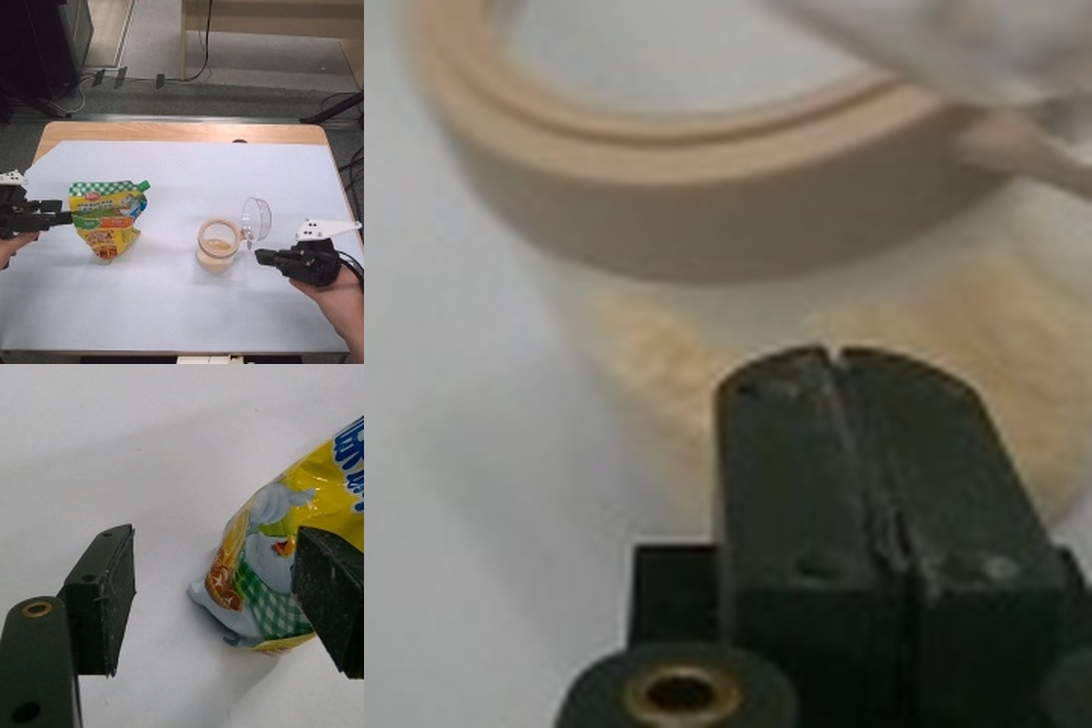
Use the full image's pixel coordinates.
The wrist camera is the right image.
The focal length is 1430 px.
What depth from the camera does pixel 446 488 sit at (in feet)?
0.775

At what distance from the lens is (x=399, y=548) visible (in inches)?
9.13

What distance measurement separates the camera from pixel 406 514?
235 millimetres

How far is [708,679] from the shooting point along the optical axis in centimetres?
7.5

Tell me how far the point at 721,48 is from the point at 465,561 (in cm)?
11.5

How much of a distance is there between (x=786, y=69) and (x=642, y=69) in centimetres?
3.0

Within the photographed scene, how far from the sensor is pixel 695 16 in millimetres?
289

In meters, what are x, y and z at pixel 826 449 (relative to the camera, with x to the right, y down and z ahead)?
(0.007, 0.006, 0.098)

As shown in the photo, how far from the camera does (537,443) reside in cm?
23.7

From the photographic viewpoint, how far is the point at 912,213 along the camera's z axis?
0.454ft

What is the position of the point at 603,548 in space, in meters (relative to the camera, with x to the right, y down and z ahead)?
(-0.019, 0.029, 0.221)

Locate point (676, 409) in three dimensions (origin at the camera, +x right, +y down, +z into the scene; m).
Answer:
(-0.007, 0.006, 0.187)

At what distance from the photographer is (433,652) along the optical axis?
219 mm

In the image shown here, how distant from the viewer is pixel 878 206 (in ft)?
0.448

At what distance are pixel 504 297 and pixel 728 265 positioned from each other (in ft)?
0.406
